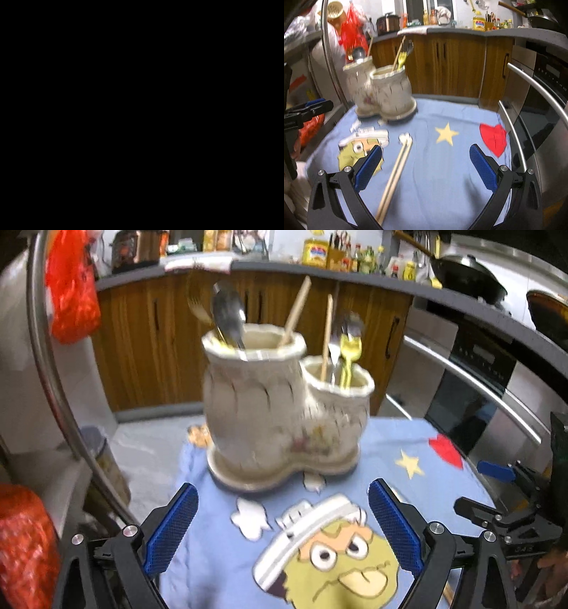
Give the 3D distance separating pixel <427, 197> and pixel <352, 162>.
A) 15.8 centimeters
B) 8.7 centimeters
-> A
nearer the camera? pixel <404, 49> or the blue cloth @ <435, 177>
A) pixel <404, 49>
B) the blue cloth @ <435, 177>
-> B
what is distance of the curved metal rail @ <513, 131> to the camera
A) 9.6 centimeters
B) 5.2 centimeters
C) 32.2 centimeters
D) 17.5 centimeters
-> C
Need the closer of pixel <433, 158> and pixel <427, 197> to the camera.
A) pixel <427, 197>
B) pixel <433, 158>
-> A
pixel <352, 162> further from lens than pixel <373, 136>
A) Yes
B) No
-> B
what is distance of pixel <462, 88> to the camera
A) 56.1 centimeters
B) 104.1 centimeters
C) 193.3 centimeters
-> B
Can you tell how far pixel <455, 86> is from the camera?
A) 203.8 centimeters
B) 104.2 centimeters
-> B
